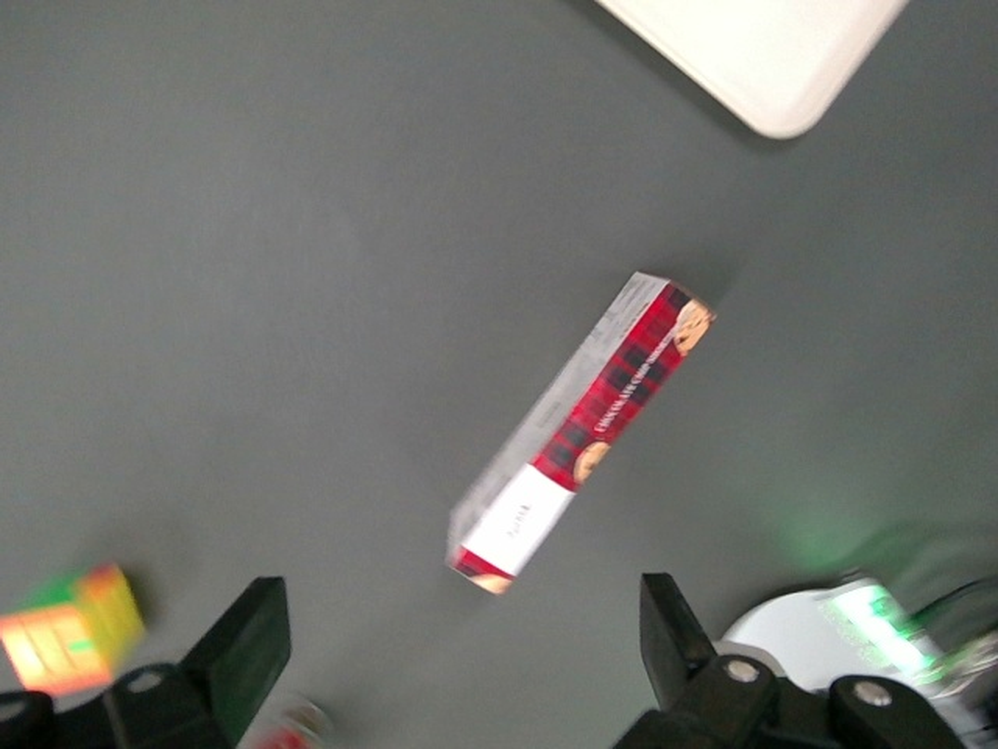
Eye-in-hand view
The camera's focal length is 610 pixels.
How much lateral travel brings the tool tip in line with the tray @ (764, 53)? Round it. Write numbers in words.
Nineteen centimetres to the right.
What side-to-side motion aligns the claw with the red cookie box @ (583, 428)? Round it. Write numbers in words.
Six centimetres to the right.
Estimate how much forward motion is left before the fingertips come level with the red cookie box @ (583, 428). Round it. Write numbers in words.
Twenty-one centimetres.
How far ahead of the fingertips is the tray @ (764, 53), measured along the gripper's pointing direction? Round it. Write numbers in words.
Twenty-nine centimetres.
How far do you have to raise or lower the gripper, in its own frame, to point straight at the tray @ (764, 53)? Round it. Write numbers in words.
Twenty-three centimetres up.
